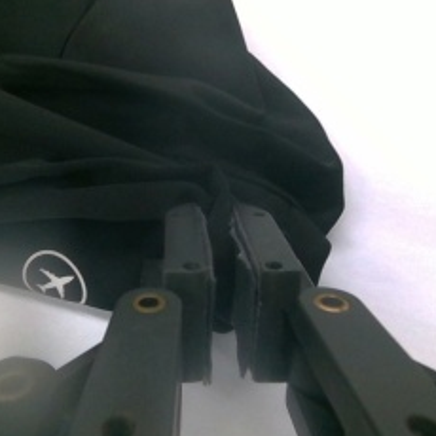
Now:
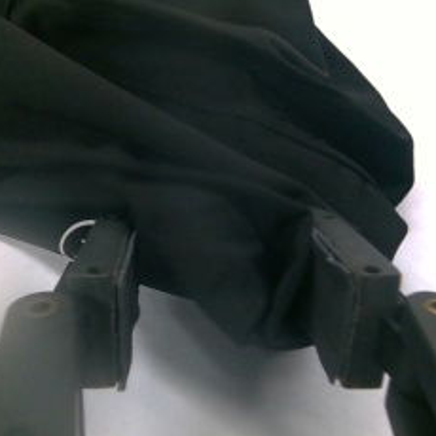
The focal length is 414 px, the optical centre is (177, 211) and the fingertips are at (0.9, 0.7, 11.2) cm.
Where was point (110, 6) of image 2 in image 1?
[54, 70]
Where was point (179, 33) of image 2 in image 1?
[118, 84]
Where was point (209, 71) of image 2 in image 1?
[149, 116]
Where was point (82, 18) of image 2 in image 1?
[31, 79]
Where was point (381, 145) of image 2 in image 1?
[308, 173]
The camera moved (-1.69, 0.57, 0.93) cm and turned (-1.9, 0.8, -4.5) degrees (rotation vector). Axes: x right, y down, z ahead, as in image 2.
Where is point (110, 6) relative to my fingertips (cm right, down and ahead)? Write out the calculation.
In image 1: (54, 70)
Lens distortion: small
Without the rotation = (54, 70) rotated by (1.9, -0.8, 4.5) degrees = (58, 44)
Shift in x = 58 - 110 = -52 px
Pixels from centre = 58 - 177 = -119 px
Depth = (focal length · move right - pixels from centre · move ahead) / shift = (414 · (-1.69) - (-119) · 0.93) / (-52) = (-699.66 - (-110.67)) / (-52) = -588.99 / (-52) = 11.3 cm
Right of the camera = (x - centre x) · depth / focal length = (110 - 177) · 11.3 / 414 = -1.8 cm
Down from the camera = (y - centre y) · depth / focal length = (6 - 211) · 11.3 / 414 = -5.6 cm
Offset = (right, down, depth) - fingertips = (-1.8, -5.6, 11.3) - (0.9, 0.7, 11.2) = (-2.7, -6.3, 0.1) cm
Between the fingers? no
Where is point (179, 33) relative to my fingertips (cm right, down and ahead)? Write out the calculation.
In image 1: (118, 84)
Lens distortion: small
Without the rotation = (118, 84) rotated by (1.9, -0.8, 4.5) degrees = (122, 64)
Shift in x = 122 - 179 = -57 px
Pixels from centre = 122 - 177 = -55 px
Depth = (focal length · move right - pixels from centre · move ahead) / shift = (414 · (-1.69) - (-55) · 0.93) / (-57) = (-699.66 - (-51.15)) / (-57) = -648.51 / (-57) = 11.4 cm
Right of the camera = (x - centre x) · depth / focal length = (179 - 177) · 11.4 / 414 = 0.1 cm
Down from the camera = (y - centre y) · depth / focal length = (33 - 211) · 11.4 / 414 = -4.9 cm
Offset = (right, down, depth) - fingertips = (0.1, -4.9, 11.4) - (0.9, 0.7, 11.2) = (-0.8, -5.6, 0.2) cm
Between the fingers? no
